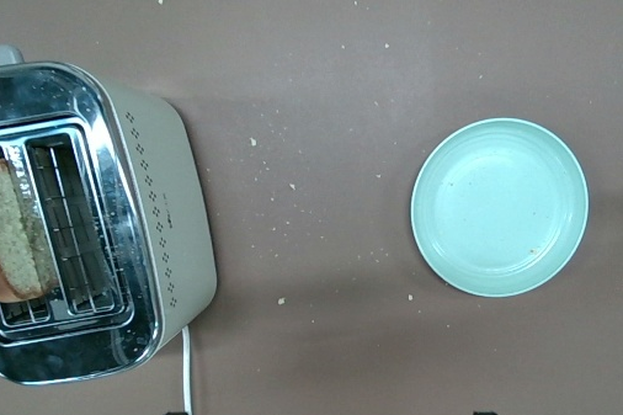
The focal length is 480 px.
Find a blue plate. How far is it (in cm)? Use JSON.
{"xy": [500, 200], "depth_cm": 54.5}
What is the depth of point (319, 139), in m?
0.54
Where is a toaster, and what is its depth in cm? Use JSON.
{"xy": [95, 149], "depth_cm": 35.6}
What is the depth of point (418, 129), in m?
0.54
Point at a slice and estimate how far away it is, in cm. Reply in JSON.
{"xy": [8, 249], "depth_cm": 33.7}
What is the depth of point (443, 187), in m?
0.54
